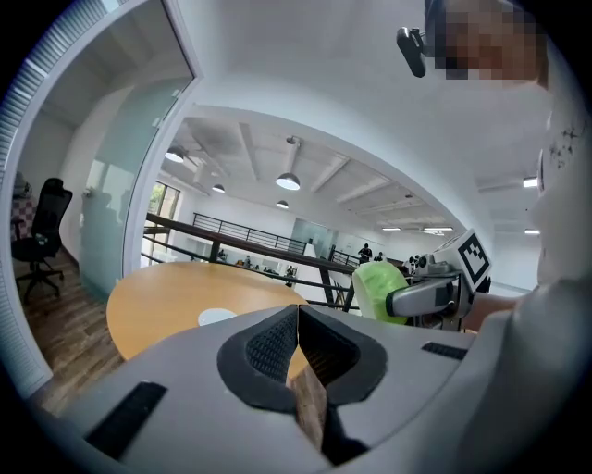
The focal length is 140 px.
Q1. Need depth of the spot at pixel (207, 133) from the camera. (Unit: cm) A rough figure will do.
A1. 334 centimetres, roughly.

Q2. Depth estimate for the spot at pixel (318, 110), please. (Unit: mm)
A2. Maybe 1190 millimetres.

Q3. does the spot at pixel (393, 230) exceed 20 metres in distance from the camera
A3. No.

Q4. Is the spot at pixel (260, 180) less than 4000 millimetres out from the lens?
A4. No.

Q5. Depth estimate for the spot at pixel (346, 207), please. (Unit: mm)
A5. 7225 millimetres, roughly.

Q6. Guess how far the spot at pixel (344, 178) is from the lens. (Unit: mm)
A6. Somewhere near 5069 millimetres.

